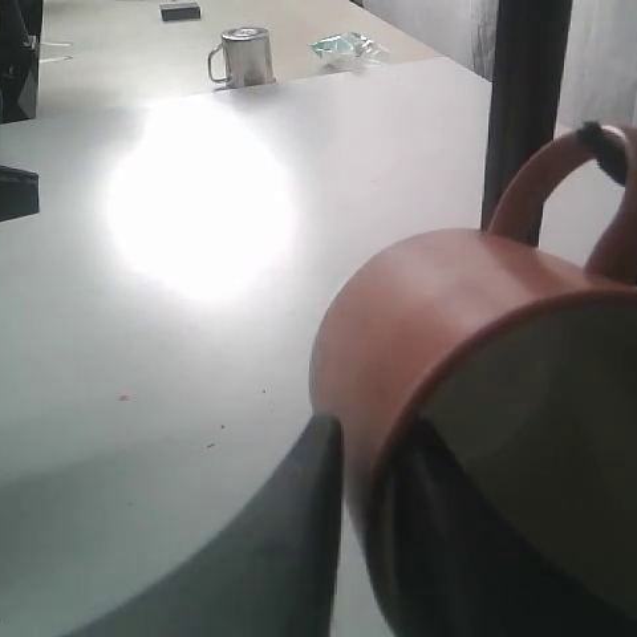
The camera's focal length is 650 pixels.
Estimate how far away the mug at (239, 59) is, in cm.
98.1
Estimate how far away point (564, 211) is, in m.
0.646
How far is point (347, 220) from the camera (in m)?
0.656
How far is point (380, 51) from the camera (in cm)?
109.5
